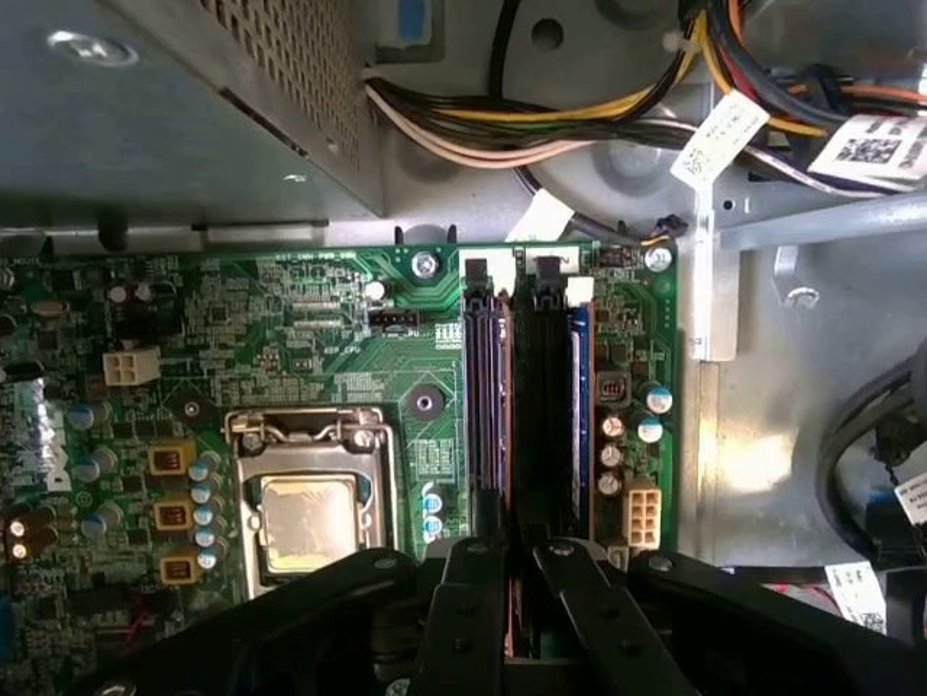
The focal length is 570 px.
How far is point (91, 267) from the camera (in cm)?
17.7
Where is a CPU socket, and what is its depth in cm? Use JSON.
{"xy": [313, 467], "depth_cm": 18.1}
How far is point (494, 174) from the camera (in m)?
0.182
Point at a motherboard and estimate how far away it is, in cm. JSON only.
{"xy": [226, 421], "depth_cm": 17.8}
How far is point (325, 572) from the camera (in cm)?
10.4
